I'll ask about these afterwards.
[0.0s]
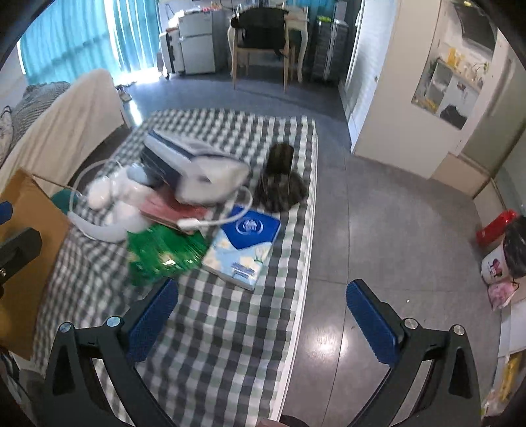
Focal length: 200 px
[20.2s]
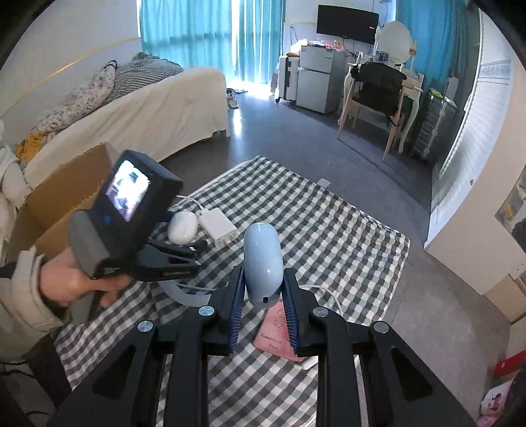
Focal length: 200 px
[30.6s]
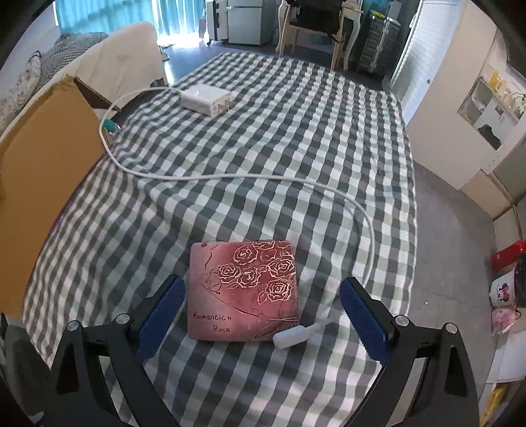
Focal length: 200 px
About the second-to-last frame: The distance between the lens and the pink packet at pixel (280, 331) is 199 millimetres.
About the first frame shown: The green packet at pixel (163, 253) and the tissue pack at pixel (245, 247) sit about 83 millimetres from each other.
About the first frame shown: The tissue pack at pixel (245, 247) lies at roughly 183 millimetres from the camera.
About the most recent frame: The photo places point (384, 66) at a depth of 1236 millimetres.
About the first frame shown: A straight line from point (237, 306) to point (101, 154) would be 1546 millimetres long.
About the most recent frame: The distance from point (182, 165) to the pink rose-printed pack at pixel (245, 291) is 123 millimetres.
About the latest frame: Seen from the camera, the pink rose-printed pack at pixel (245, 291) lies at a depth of 118 millimetres.
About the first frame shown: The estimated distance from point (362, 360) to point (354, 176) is 851 millimetres.
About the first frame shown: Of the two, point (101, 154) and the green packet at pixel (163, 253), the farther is point (101, 154).
